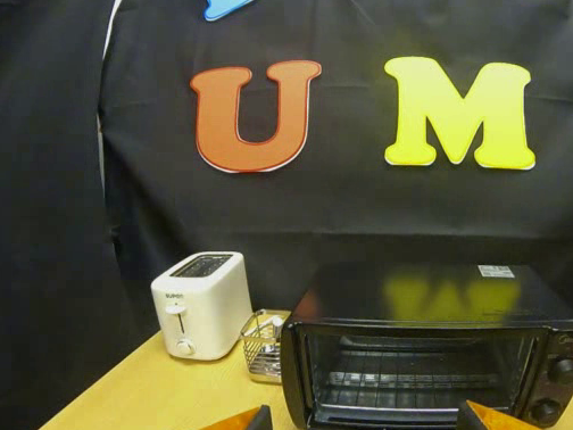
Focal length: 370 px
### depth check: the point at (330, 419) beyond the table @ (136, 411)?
no

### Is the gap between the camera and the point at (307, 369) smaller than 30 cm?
no

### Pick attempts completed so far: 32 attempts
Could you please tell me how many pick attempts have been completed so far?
32 attempts

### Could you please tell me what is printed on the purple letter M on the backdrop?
The letter M is yellow, with no visible print.

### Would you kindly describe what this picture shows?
A white toaster, a small wire basket and a black toaster oven sit on a light wooden surface in front of a black backdrop decorated with colourful letters, with gripper tips at the bottom edge.

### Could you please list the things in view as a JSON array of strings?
["toaster", "toaster oven", "wire basket", "table", "letter U", "letter M", "black backdrop", "gripper tips"]

